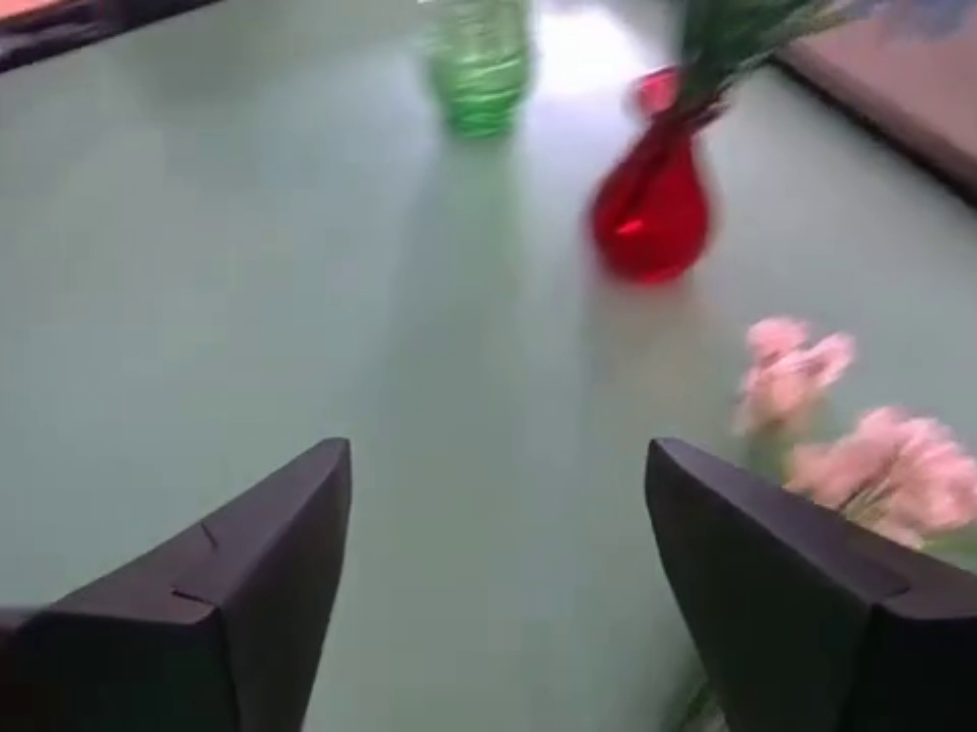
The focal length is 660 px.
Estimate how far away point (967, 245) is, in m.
0.361
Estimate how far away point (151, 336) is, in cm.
36.4
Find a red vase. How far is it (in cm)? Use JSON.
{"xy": [652, 202], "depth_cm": 32.6}
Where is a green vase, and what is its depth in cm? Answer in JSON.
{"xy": [477, 39], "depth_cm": 38.4}
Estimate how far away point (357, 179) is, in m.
0.423
